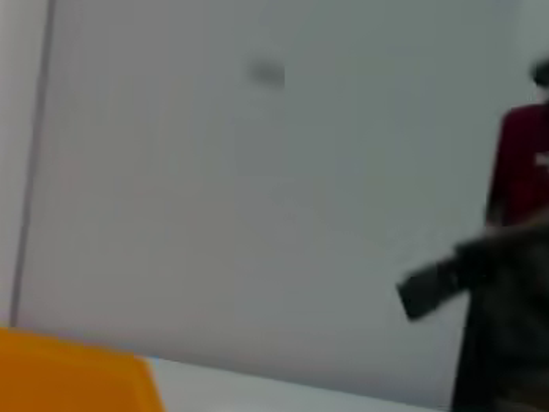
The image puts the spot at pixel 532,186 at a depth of 84.4 inches.
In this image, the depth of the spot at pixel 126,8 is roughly 31.1 inches.
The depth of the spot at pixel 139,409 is 19.6 inches.
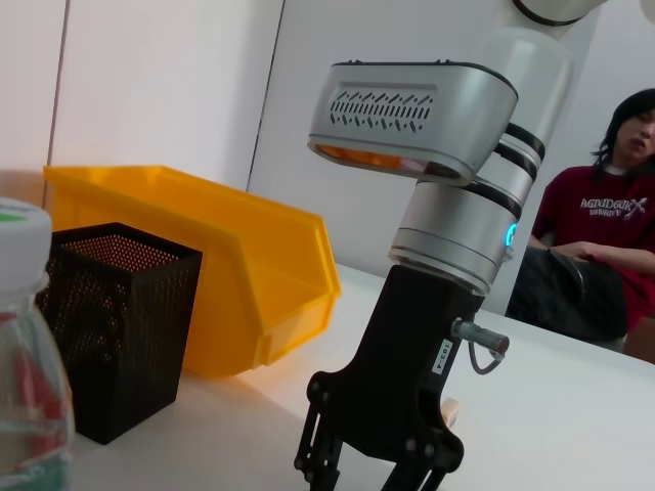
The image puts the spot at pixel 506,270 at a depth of 32.0 inches.
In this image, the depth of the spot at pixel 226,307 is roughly 16.9 inches.
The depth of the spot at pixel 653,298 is 73.8 inches.
